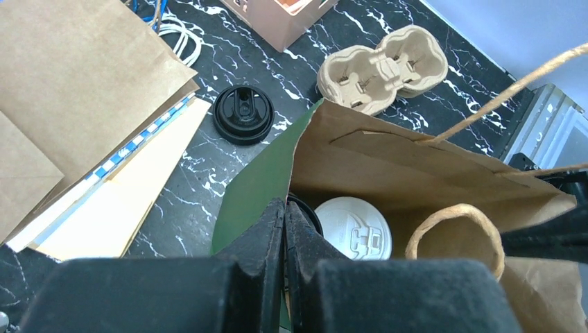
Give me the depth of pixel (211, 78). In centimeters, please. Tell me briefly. Seen from the camera, pixel (211, 78) lies at a depth of 45.7 cm.
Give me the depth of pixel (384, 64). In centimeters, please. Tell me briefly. Seen from the camera, pixel (384, 64) lies at a depth of 45.1 cm.
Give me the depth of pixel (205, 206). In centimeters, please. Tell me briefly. Seen from the camera, pixel (205, 206) lies at a depth of 41.1 cm.
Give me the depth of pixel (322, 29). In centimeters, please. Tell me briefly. Seen from the camera, pixel (322, 29) lies at a depth of 52.2 cm.
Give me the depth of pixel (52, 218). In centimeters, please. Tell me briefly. Seen from the camera, pixel (52, 218) lies at a depth of 34.1 cm.
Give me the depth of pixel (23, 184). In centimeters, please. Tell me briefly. Seen from the camera, pixel (23, 184) lies at a depth of 32.4 cm.
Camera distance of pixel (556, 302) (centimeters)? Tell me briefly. The camera sees pixel (556, 302) at a depth of 21.9 cm.
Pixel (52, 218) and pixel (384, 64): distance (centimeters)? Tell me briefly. In the real scene, pixel (52, 218) and pixel (384, 64) are separated by 48.2 cm, point to point.
